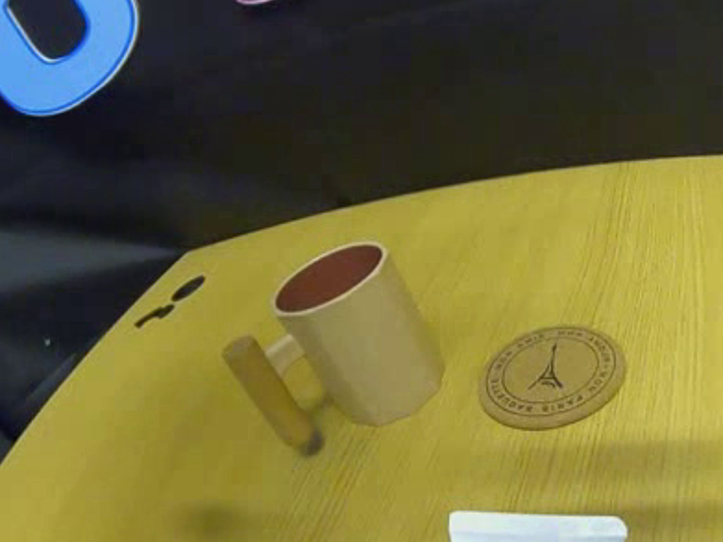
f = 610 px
Tell me how far it is between the surface at column 154, row 291 and the surface at column 651, row 450.
A: 1.467 m B: 0.784 m
-> B: 0.784 m
how far past the surface at column 651, row 450 is the surface at column 437, row 352, depth-wise
A: 0.095 m B: 0.265 m C: 0.188 m D: 0.134 m
-> D: 0.134 m
How far does the surface at column 154, row 291 lie from the point of view of this shot?
A: 0.880 m B: 2.596 m C: 1.512 m D: 0.512 m
-> A: 0.880 m
Can you tell me which is farther away, the surface at column 670, row 528 or the surface at column 614, row 86?
A: the surface at column 614, row 86 B: the surface at column 670, row 528
-> A: the surface at column 614, row 86
Ranking the surface at column 601, row 137 and the surface at column 625, row 367 by distance from the camera, which comes out farther?
A: the surface at column 625, row 367 B: the surface at column 601, row 137
-> B: the surface at column 601, row 137
Measure the straight-line distance from the surface at column 614, row 86 to the surface at column 437, row 352.
A: 0.222 m B: 0.521 m C: 0.145 m D: 0.340 m
-> D: 0.340 m
Calculate the distance from the surface at column 670, row 528 to the surface at column 601, row 137.
A: 0.277 m B: 0.753 m C: 0.457 m
-> C: 0.457 m
